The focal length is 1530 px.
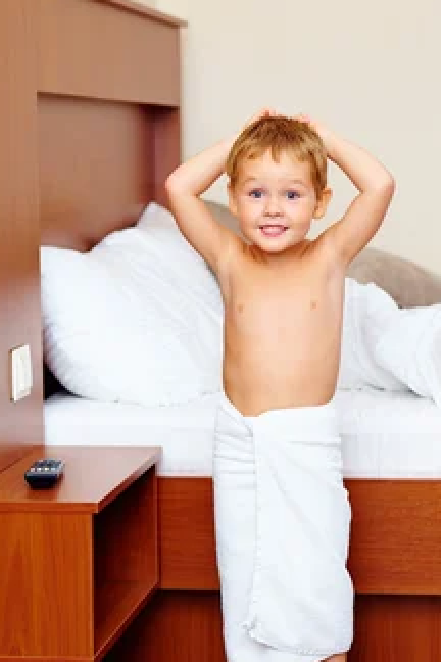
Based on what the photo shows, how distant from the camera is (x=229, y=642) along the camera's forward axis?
249 cm

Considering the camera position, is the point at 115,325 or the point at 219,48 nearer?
the point at 115,325

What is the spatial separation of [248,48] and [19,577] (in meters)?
2.38

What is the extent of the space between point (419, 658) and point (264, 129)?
3.28ft

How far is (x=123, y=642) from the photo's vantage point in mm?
2836

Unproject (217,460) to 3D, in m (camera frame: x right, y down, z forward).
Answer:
(0.00, 0.21, 2.52)

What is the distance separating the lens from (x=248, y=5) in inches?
170

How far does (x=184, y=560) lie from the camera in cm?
273

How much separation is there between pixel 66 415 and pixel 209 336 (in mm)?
432

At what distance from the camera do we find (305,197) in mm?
2434

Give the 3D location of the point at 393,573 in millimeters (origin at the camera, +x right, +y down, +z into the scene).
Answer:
(299, 418, 2669)

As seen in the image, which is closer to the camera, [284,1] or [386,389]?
[386,389]

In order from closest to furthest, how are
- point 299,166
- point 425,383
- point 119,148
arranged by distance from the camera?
point 299,166
point 425,383
point 119,148

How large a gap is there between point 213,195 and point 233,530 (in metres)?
1.95

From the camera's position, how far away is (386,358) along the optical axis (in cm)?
293

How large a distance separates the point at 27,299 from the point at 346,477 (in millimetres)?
634

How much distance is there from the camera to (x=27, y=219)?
2.65 meters

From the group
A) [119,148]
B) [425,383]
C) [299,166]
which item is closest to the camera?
[299,166]

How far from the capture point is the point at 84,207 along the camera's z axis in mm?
3345

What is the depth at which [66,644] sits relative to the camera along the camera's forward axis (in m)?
2.30

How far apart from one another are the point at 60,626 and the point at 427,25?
249cm

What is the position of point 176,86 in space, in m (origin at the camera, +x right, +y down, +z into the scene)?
(-0.12, -0.68, 4.26)

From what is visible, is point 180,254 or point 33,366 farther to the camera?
point 180,254
